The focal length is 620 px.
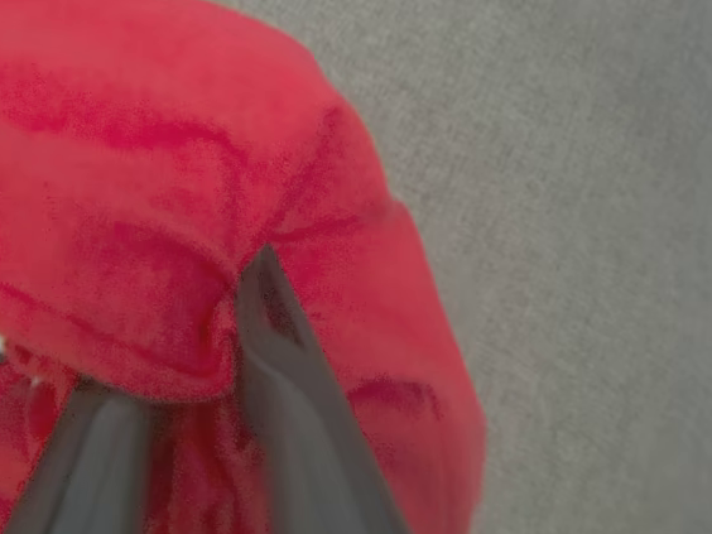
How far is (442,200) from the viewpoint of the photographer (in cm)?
15.4

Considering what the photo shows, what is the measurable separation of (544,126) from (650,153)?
3.2cm

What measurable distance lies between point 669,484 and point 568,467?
0.026 metres

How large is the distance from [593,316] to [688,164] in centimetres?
5.8

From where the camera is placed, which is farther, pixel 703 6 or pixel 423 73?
pixel 703 6

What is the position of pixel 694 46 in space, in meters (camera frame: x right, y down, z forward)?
(0.101, -0.067, 0.200)

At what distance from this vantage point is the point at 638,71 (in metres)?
0.190

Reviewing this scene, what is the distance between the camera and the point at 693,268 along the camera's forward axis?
17.6 centimetres

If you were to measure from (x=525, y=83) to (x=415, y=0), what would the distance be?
37mm

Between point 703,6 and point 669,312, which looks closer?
point 669,312

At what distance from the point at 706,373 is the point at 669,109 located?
0.074 m

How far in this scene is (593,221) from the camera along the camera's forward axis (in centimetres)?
16.9

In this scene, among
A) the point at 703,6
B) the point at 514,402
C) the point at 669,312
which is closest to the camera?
the point at 514,402

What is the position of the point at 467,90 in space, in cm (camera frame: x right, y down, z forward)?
(2.9, -4.6, 16.6)

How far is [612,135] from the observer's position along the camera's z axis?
179mm

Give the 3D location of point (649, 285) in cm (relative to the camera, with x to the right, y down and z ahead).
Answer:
(7.1, 0.4, 16.9)

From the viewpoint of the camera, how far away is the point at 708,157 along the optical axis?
189 millimetres

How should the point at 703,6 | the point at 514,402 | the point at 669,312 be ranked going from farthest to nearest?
the point at 703,6 → the point at 669,312 → the point at 514,402

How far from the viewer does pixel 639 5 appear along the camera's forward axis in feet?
0.649

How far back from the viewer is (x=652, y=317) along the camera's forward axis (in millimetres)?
167

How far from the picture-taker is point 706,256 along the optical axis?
0.584 feet

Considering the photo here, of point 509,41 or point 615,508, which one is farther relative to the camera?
point 509,41

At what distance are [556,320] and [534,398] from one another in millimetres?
19
